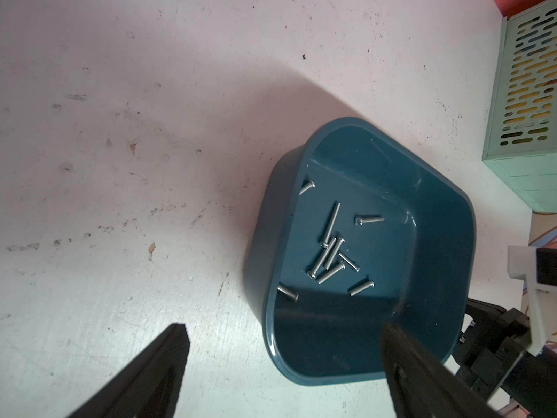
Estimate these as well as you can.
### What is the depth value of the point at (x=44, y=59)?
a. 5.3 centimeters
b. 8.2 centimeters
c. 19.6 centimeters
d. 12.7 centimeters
d

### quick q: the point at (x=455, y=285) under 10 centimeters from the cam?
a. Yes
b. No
b

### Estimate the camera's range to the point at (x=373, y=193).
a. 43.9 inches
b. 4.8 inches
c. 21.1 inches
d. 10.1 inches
d

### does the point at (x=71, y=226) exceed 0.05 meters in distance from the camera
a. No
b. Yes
b

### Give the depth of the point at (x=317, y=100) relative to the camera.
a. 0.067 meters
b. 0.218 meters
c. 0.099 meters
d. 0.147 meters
b

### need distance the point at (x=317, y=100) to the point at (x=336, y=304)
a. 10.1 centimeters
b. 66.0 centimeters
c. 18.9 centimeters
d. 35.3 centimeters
c

